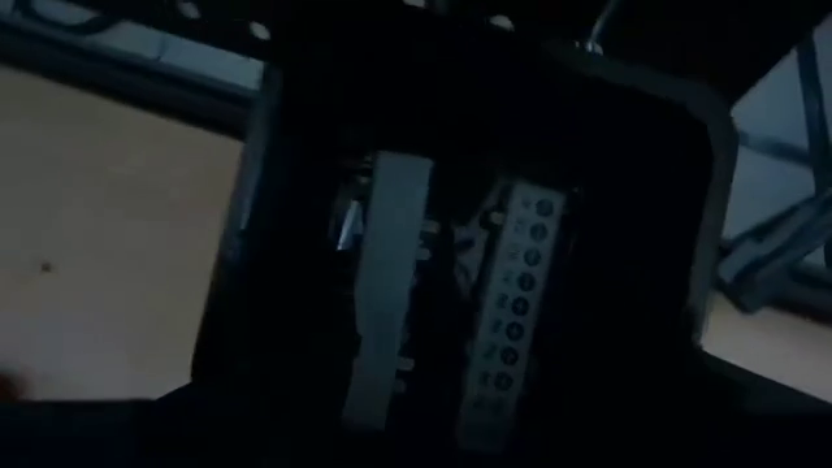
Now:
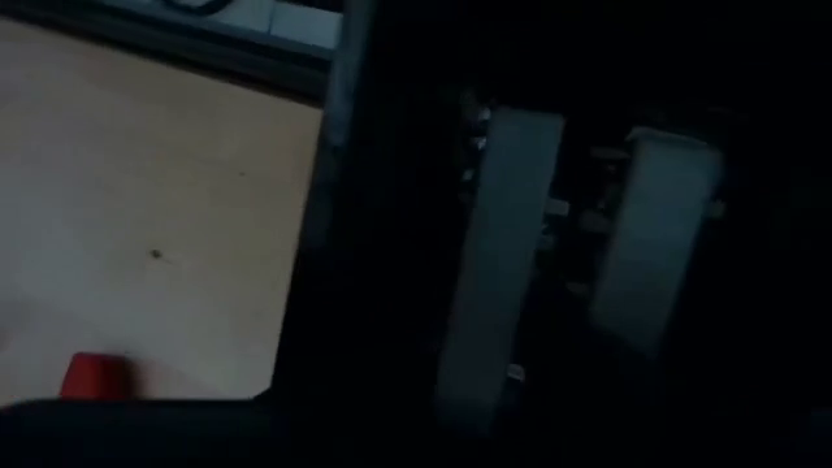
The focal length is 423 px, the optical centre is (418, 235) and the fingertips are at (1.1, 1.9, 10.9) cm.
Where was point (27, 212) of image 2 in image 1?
out of view
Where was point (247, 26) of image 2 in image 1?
[133, 51]
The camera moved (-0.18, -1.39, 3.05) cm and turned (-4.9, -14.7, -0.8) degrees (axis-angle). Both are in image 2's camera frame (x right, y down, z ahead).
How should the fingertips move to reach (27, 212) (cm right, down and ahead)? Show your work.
In image 1: out of view, so can't triangulate
Depth by eye: about 20.2 cm
Right of the camera: about -19.0 cm
Down from the camera: about -1.1 cm
Offset = (right, down, depth) - fingertips = (-19.0, -1.1, 20.2) - (1.1, 1.9, 10.9) = (-20.1, -3.0, 9.3) cm
Is that point where the fingertips would close? no
